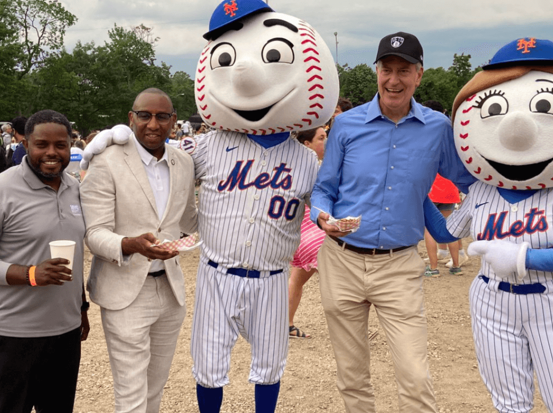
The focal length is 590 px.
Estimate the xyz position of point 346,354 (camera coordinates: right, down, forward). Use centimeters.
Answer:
(42, 88, 354)

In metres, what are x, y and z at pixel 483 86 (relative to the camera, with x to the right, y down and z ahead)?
(1.09, -0.63, 3.12)

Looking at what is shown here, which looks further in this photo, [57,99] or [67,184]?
[57,99]

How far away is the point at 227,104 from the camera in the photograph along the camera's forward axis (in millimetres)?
3457

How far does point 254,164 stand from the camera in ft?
11.8

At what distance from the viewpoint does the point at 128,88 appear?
47.0 metres

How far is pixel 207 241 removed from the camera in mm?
3663

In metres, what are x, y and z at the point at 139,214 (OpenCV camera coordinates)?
(-0.76, 0.04, 3.30)

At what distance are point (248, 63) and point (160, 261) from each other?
122 centimetres

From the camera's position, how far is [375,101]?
11.7 ft

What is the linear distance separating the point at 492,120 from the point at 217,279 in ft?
5.93

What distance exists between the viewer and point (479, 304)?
3.19m

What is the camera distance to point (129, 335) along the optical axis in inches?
128

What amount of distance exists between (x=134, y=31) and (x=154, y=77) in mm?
5857

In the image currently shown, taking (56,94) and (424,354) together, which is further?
(56,94)

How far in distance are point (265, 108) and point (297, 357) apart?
2875 millimetres

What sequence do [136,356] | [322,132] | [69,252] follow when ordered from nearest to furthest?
[69,252], [136,356], [322,132]

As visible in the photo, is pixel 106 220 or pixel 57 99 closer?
pixel 106 220

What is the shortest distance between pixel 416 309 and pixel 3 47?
30514 mm

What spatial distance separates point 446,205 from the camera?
7659 mm

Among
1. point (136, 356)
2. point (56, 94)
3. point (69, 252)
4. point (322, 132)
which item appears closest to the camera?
point (69, 252)

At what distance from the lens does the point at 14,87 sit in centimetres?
3027

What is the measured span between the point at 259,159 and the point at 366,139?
653mm
